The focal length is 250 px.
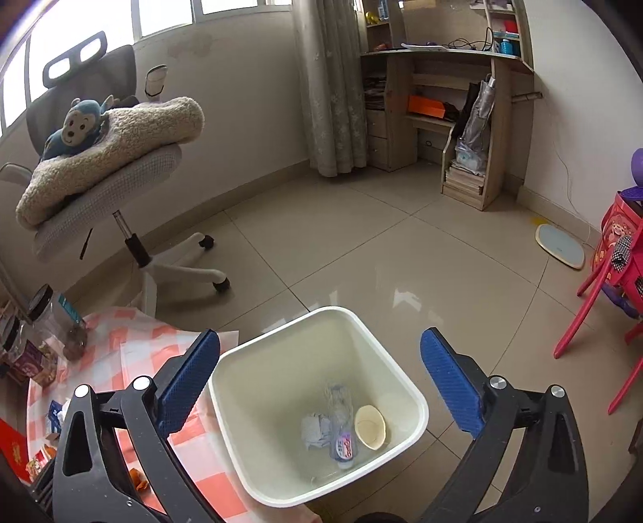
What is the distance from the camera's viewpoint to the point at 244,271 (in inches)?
34.03

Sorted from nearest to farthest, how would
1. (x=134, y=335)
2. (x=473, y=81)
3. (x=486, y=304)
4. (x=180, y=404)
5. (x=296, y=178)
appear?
(x=180, y=404) < (x=134, y=335) < (x=486, y=304) < (x=473, y=81) < (x=296, y=178)

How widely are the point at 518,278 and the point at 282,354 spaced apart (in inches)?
30.75

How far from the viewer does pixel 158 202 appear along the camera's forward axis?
1.058 meters

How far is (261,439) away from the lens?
311 mm

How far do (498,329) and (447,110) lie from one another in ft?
3.625

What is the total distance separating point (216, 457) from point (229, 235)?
978 mm

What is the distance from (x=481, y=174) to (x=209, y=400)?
3.933 feet

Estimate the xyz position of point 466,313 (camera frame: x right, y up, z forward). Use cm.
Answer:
(40.5, -14.1, 59.8)

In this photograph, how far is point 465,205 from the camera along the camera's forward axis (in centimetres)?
100.1

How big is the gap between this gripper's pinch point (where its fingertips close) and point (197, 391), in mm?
72

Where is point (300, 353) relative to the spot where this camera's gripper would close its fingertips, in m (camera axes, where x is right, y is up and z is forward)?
(-0.033, -0.101, 0.230)

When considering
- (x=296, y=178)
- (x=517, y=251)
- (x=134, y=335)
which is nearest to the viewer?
(x=134, y=335)

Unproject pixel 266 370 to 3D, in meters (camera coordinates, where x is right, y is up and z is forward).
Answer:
(-0.083, -0.162, 0.344)

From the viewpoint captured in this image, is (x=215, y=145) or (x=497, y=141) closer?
(x=497, y=141)

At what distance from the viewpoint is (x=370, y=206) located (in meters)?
1.084

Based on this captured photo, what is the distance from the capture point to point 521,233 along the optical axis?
2.602ft

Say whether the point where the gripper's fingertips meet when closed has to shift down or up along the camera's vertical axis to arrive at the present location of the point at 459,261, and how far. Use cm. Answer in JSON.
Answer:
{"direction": "up", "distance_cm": 4.1}

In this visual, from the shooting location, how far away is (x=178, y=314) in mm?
739

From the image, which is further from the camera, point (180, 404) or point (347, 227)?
point (347, 227)

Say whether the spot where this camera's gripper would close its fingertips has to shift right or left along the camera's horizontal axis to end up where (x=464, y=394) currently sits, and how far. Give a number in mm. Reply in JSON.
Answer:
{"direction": "right", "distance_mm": 48}

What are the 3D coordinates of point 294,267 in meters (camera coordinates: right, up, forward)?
(-0.093, -0.015, 0.845)

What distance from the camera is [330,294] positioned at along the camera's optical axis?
732 millimetres

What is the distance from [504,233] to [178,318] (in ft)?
4.188

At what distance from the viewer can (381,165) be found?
136.5 cm

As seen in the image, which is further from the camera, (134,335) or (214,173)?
(214,173)

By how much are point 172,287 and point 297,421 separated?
0.723 meters
